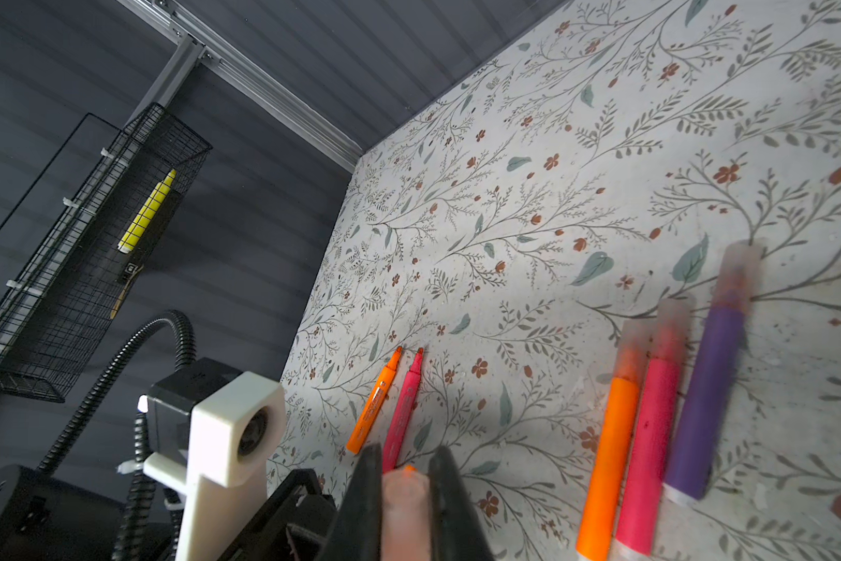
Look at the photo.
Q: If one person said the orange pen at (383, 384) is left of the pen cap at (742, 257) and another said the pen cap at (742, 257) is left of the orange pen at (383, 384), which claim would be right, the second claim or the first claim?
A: the first claim
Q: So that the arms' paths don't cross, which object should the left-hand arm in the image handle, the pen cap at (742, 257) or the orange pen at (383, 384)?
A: the orange pen
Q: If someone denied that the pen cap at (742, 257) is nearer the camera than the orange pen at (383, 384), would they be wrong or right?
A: wrong
